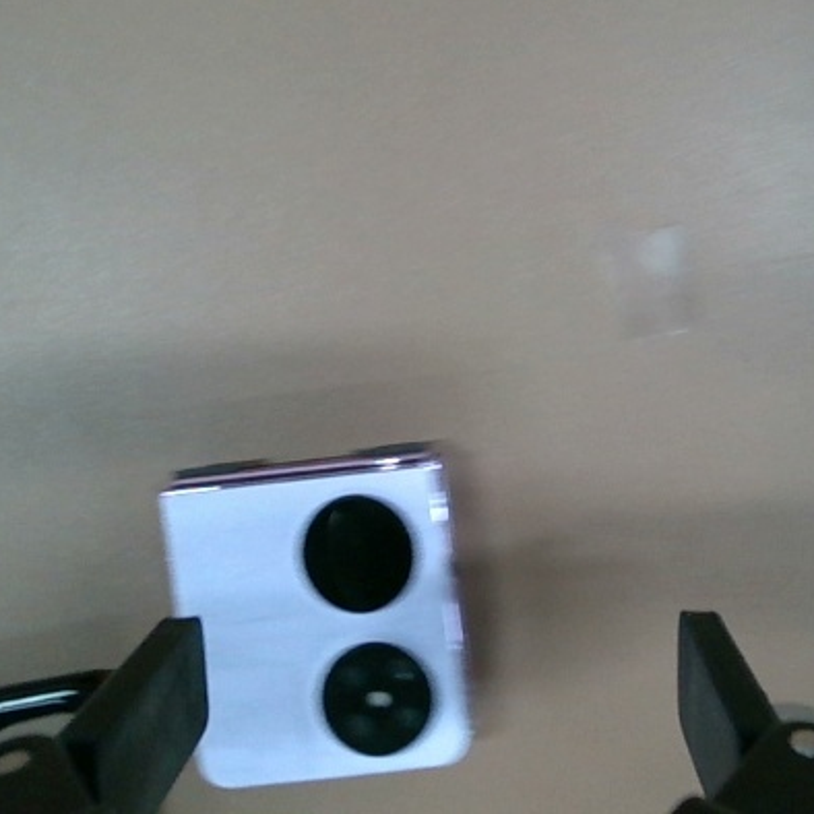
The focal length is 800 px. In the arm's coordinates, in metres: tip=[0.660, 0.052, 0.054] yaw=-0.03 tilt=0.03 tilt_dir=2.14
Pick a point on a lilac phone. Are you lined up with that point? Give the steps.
Lilac phone: at (315, 618)
Going straight down, the gripper lands at: (464, 534)
Error right in the picture ≈ -0.040 m
Error up in the picture ≈ -0.017 m
Picture right, in the arm's axes = (cos(yaw), sin(yaw)) = (cos(-0.03), sin(-0.03)) = (1.000, -0.030)
Picture up, in the arm's axes = (-sin(yaw), cos(yaw)) = (0.030, 1.000)
Move = error right · picture right + error up · picture up = -0.040 · (1.000, -0.030) + (-0.017) · (0.030, 1.000) = (-0.041, -0.016) m
New position = tip + move = (0.660, 0.052) + (-0.041, -0.016) = (0.619, 0.036) m
Distance to move = √((-0.041)² + (-0.016)²) = 0.044 m
Lined up (within 0.02 m)? 0.044 ≥ 0.02, so no
